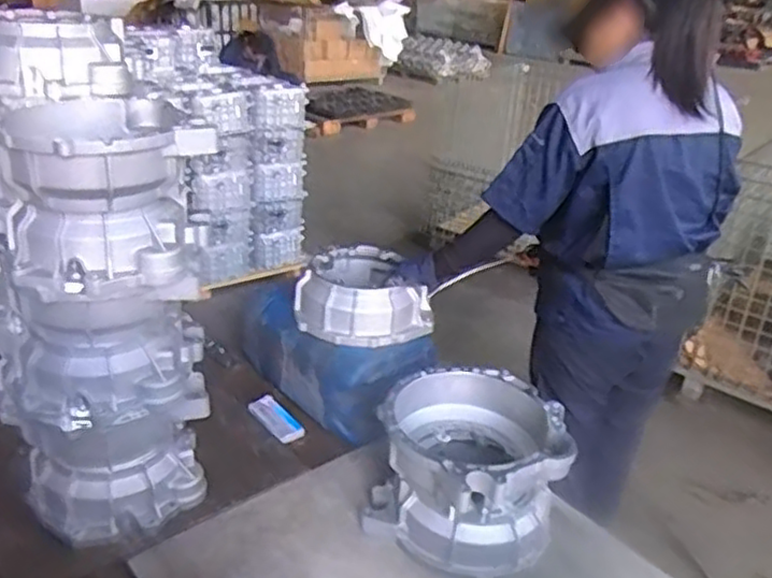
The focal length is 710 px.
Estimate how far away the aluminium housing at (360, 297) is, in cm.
170.0
